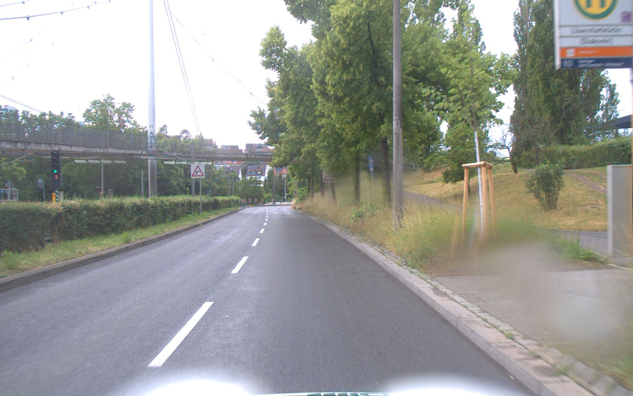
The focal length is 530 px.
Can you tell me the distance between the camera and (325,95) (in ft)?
66.2

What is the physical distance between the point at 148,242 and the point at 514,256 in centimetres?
1101

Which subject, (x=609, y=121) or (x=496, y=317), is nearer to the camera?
(x=496, y=317)

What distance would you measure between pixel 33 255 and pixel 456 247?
9638mm

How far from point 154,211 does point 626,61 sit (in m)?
24.1

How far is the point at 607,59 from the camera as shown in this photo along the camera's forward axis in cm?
490

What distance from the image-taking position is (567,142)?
4744cm

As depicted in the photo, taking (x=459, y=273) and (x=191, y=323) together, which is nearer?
(x=191, y=323)

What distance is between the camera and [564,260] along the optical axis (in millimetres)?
10253

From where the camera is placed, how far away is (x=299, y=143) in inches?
1551

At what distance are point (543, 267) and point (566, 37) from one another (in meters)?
5.76

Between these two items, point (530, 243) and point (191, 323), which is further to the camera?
point (530, 243)

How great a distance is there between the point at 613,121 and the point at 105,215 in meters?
43.9

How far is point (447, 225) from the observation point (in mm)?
14498

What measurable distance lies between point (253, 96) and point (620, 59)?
161ft

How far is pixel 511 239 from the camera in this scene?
39.7 feet

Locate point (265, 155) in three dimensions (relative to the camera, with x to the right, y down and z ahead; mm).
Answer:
(-5620, -3803, 53705)

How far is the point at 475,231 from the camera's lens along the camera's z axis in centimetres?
1316

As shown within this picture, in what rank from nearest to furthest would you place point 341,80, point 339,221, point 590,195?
point 341,80 → point 590,195 → point 339,221

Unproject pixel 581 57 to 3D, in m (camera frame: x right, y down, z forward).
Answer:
(2.38, -1.20, 4.88)

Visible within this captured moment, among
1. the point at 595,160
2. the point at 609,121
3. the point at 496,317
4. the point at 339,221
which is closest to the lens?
the point at 496,317

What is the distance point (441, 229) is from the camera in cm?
1375

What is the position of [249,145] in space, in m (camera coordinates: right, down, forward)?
(-7.21, -4.73, 53.29)
